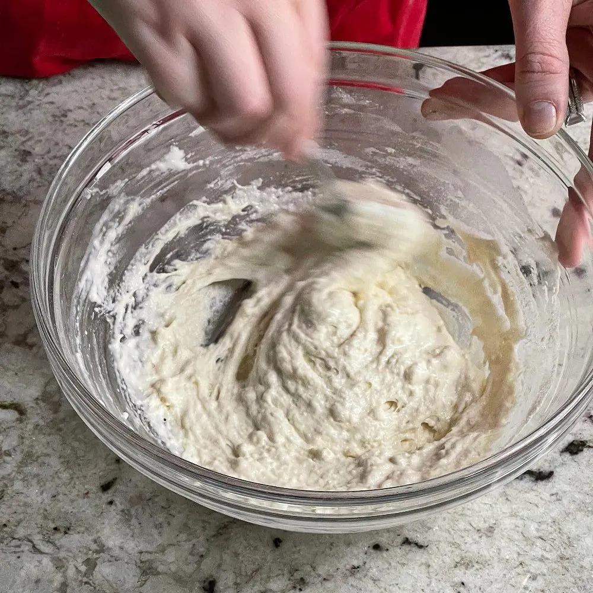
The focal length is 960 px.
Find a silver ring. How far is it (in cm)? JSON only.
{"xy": [574, 102], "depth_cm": 37.2}
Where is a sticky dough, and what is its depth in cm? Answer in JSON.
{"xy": [330, 357], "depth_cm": 39.2}
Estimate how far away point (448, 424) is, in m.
0.38
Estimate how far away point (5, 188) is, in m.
0.42
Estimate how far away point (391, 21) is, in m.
0.48
